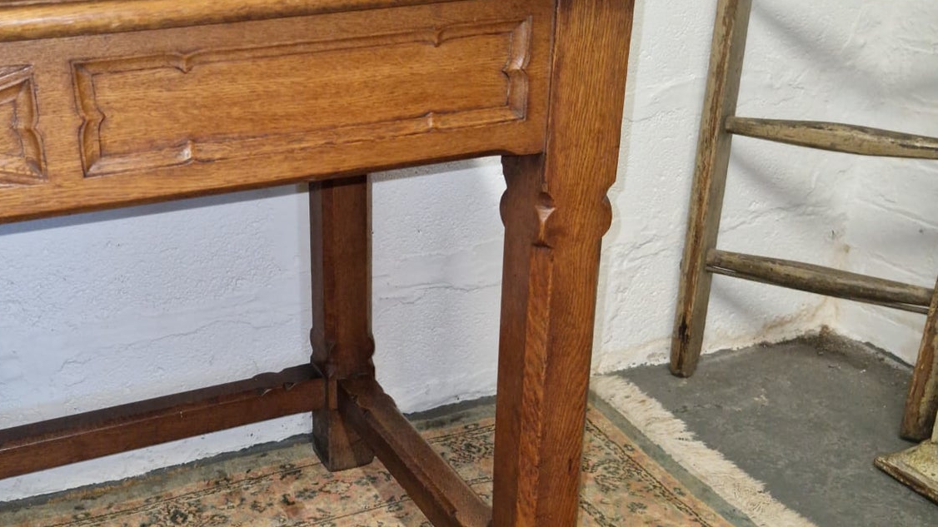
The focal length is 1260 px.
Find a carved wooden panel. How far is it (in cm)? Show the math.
Position in the image: (301, 94)
Opposite edges: (83, 120), (526, 72)
Apparent size = √((526 - 83)² + (120 - 72)²) = 446 px
Real size ≈ 35.7 cm
Depth = focal length × real size / apparent size = 1260 × 35.7 / 446 = 100.9 cm
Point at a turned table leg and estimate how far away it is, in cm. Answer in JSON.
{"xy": [551, 345], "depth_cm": 121.1}
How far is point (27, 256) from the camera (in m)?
1.682
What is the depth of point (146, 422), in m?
1.669
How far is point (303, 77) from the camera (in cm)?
100.8
